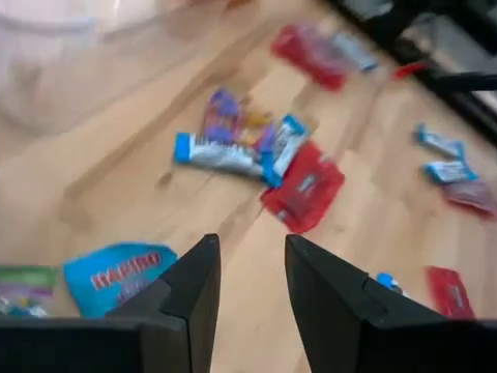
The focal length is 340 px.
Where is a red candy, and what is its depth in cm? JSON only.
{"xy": [299, 201], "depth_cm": 32.8}
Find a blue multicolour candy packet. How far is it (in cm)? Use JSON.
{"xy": [107, 276], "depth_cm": 22.8}
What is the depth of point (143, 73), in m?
0.330
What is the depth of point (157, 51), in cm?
35.3
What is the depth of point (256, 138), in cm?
33.0
